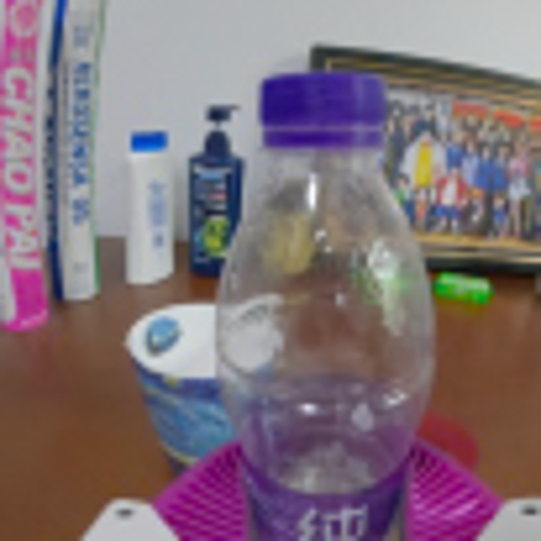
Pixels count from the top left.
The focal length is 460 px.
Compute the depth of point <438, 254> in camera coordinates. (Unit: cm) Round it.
About 71 cm.
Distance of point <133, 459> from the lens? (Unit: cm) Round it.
About 31 cm.
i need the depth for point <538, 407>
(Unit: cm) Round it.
About 37 cm.
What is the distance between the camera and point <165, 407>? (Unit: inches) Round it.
About 10 in.
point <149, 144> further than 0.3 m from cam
Yes.
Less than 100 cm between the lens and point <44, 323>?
Yes.
